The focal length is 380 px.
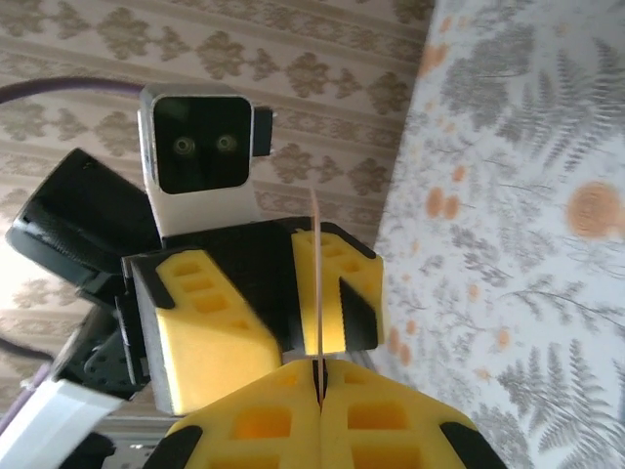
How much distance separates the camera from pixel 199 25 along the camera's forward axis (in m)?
0.55

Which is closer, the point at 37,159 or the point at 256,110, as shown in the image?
the point at 256,110

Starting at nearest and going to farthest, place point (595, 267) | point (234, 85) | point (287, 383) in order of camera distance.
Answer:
1. point (287, 383)
2. point (595, 267)
3. point (234, 85)

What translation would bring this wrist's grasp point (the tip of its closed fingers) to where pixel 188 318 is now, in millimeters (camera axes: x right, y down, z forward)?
(-38, -12, 16)

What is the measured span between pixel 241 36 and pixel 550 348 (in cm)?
55.3

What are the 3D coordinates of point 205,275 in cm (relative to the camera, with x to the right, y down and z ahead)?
(-3.8, 1.4, 13.1)

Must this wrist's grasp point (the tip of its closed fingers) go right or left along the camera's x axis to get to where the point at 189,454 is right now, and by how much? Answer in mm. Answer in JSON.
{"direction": "left", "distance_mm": 20}

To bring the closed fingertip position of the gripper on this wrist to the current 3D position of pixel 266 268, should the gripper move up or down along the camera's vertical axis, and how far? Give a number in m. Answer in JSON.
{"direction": "up", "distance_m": 0.019}

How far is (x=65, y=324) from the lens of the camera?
65.2cm

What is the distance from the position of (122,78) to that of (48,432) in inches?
18.42

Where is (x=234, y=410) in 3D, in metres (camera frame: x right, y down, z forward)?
(-0.015, 0.032, 0.068)

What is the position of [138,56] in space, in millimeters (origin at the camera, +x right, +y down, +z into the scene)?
(-258, -259, 549)

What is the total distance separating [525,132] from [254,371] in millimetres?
334

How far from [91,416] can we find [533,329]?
357 mm

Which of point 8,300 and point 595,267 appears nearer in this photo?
point 595,267

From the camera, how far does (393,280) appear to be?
1.842 ft

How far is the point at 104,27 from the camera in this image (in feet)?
1.74

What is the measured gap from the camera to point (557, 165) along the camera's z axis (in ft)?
0.98

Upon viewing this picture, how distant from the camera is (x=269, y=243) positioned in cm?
18.4

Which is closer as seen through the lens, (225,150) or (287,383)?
(287,383)

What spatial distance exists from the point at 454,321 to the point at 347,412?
0.37 metres

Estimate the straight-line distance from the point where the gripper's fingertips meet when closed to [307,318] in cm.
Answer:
7.3

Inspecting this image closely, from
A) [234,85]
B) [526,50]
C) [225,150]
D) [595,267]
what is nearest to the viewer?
[225,150]

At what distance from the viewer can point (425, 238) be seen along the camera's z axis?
48.7 cm

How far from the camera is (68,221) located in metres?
0.20

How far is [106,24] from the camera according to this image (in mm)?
530

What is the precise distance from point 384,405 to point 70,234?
20.5 cm
